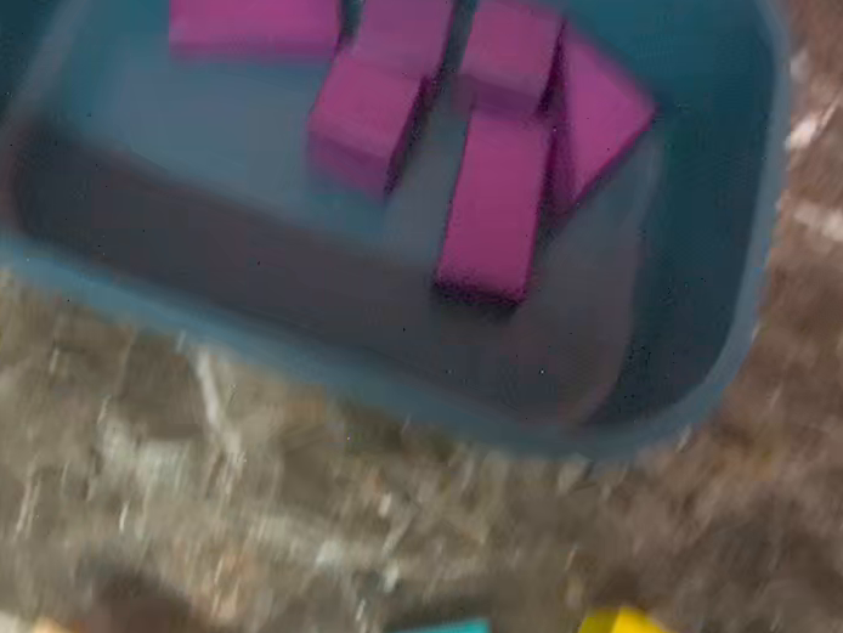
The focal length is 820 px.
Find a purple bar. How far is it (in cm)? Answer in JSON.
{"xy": [503, 167], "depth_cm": 26.9}
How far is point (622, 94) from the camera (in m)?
0.264
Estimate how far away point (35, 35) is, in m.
0.280
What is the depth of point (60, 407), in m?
0.253
